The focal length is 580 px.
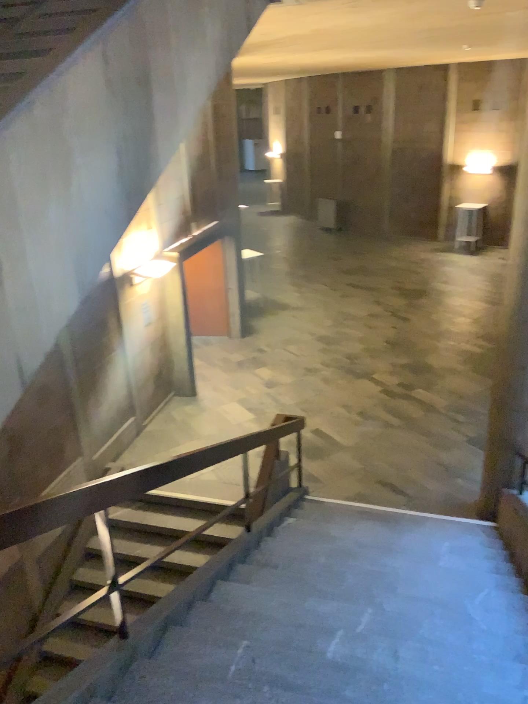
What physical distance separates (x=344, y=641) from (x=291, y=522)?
1.99 m

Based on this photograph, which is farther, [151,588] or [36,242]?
[151,588]

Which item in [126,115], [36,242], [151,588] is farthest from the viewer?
[151,588]

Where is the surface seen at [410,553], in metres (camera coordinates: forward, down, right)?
(4.46, 1.59, 1.12)

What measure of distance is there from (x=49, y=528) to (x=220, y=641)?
1313 mm

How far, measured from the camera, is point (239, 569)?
3820mm

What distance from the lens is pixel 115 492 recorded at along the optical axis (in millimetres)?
2447

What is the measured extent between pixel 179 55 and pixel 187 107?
269 mm

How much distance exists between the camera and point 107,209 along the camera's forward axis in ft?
8.52

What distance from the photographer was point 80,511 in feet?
7.07

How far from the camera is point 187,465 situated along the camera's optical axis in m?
2.98

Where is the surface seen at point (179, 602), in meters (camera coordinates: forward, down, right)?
(3.06, 1.35, -0.44)

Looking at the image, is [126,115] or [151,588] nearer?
[126,115]

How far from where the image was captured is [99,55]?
244 centimetres

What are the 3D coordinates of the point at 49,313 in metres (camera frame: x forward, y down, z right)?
(2.22, -0.12, -0.81)

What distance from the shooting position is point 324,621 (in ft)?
10.3

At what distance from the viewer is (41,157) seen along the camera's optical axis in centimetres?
211

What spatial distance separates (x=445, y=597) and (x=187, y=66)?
3488 millimetres

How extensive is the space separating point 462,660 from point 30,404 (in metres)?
2.33

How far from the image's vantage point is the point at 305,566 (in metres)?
3.95

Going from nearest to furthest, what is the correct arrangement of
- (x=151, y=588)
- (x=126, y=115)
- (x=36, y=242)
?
(x=36, y=242) < (x=126, y=115) < (x=151, y=588)

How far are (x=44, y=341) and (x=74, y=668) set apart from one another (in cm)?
129
